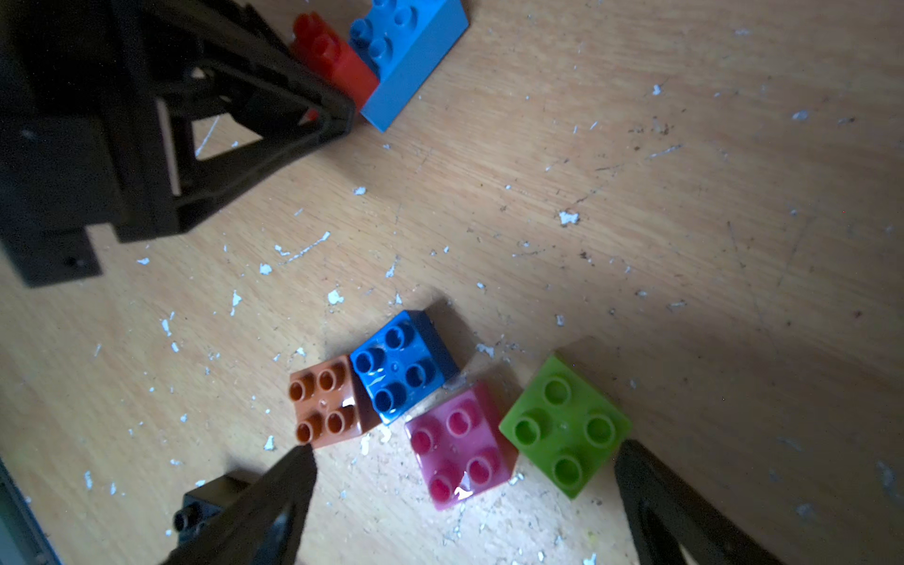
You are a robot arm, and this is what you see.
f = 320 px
To get my fingers lined up with the orange brick at [326, 401], which way and how far do I move sideways? In mm, please.
I'd say 57 mm left.

Along the gripper's pointing direction, how far is the fingertip plane from the orange brick at [326, 401]? In mm, please.
The orange brick at [326, 401]: 35 mm.

